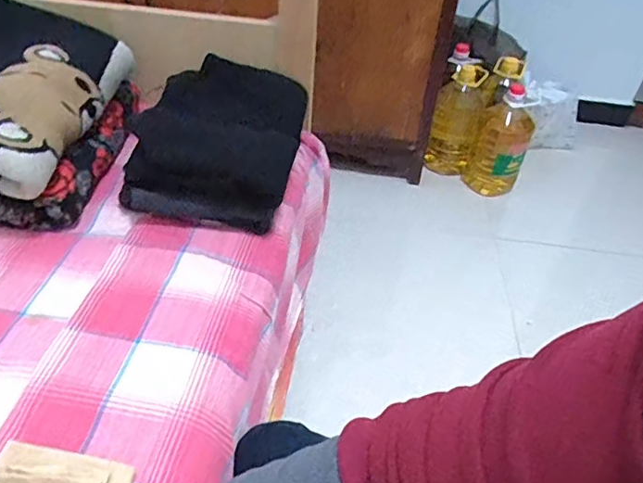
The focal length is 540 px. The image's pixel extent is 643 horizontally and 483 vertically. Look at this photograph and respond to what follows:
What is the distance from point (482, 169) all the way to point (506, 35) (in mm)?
649

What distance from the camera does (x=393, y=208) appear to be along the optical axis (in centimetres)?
159.4

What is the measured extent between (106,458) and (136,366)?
102mm

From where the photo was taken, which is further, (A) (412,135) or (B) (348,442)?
(A) (412,135)

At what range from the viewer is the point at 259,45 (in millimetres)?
844

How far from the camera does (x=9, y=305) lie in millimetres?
607

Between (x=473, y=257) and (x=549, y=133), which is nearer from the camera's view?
(x=473, y=257)

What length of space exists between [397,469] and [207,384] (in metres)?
0.32

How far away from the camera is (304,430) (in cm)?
61.8

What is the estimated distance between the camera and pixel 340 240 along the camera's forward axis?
5.007 ft

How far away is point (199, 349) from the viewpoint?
589 millimetres

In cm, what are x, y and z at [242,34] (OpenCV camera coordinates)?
(-12.4, -32.3, 84.6)

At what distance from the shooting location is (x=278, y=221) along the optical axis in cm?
77.3

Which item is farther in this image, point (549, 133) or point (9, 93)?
point (549, 133)

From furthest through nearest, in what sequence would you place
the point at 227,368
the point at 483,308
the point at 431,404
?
1. the point at 483,308
2. the point at 227,368
3. the point at 431,404

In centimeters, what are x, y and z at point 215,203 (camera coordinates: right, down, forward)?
(-14.1, -5.0, 71.9)

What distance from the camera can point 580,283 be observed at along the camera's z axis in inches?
57.85

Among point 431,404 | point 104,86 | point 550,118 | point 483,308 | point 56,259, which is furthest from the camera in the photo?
point 550,118

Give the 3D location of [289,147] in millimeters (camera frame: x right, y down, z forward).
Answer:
(-46, -133, 772)

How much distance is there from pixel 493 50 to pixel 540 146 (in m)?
0.46

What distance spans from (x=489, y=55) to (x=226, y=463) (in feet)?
6.22

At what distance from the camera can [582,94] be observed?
75.42 inches

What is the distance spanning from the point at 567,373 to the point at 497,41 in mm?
2098
